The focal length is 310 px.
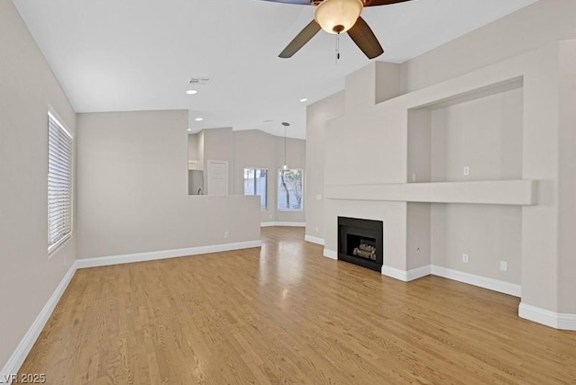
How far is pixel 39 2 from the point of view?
2.34m

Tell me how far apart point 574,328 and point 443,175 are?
231 cm

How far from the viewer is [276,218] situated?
11520mm

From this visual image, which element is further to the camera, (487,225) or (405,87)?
(405,87)

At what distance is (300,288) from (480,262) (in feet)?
8.04

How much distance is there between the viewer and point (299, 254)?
6348 mm

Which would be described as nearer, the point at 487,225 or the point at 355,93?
the point at 487,225

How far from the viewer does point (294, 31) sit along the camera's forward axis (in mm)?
3510

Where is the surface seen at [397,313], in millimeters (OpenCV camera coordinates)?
(1159, 1288, 3273)

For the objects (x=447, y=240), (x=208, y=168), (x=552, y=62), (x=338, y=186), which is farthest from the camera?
(x=208, y=168)

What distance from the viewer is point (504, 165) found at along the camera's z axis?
3856mm

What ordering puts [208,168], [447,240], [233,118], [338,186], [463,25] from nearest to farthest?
[463,25], [447,240], [338,186], [233,118], [208,168]

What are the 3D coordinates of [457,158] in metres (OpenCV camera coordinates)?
(2.42, -0.48, 4.41)

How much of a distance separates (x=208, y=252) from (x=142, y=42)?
4296 millimetres

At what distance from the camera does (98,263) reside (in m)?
5.40

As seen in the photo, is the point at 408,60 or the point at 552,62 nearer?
the point at 552,62

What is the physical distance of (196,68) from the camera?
413 centimetres

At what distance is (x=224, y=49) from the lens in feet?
12.0

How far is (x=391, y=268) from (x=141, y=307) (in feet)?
11.3

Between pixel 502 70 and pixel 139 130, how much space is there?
18.6 ft

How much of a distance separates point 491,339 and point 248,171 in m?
9.27

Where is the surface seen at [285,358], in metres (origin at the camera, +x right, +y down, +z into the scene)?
(-0.02, 1.30, 2.41)

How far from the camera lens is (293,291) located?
3.98 meters
